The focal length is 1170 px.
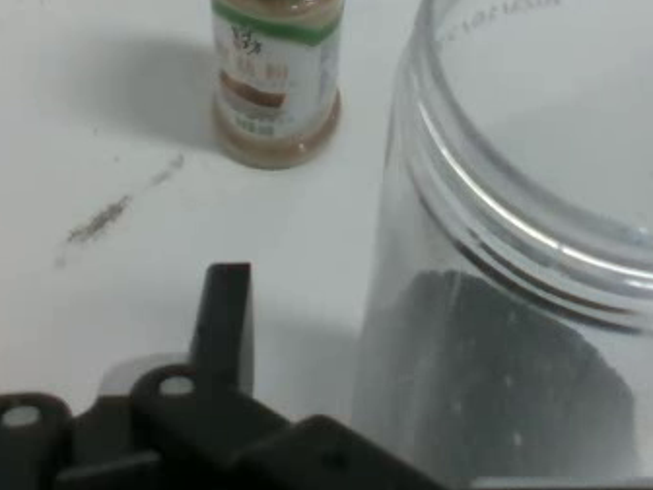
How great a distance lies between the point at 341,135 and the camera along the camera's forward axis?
34.6 cm

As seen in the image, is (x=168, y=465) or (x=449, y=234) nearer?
(x=168, y=465)

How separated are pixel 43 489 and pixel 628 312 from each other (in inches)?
2.96

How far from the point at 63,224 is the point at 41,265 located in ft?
0.045

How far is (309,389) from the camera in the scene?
30.9 cm

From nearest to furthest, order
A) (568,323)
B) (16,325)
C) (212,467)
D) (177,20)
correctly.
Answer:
(212,467)
(568,323)
(16,325)
(177,20)

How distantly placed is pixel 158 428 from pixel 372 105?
0.229m

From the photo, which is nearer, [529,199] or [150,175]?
[529,199]

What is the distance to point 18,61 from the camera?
1.167ft

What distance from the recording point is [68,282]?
0.322 m

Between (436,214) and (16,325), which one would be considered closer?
(436,214)

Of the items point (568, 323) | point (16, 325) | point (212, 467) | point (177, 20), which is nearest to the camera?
point (212, 467)

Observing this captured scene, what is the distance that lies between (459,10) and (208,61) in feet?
0.680

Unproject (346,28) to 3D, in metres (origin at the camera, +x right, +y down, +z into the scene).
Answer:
(0.006, -0.068, 0.366)

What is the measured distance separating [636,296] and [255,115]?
18.4 centimetres

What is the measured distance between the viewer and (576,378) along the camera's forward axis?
0.167 m

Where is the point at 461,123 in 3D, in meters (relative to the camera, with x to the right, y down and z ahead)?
(0.017, -0.015, 0.147)

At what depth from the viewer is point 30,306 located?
318 millimetres

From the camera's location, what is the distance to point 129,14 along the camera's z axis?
36.5 cm

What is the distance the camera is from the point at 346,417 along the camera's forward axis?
1.005 feet

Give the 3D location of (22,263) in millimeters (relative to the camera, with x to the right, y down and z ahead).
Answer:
(-83, 5, 324)

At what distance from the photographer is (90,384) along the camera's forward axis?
0.309 m
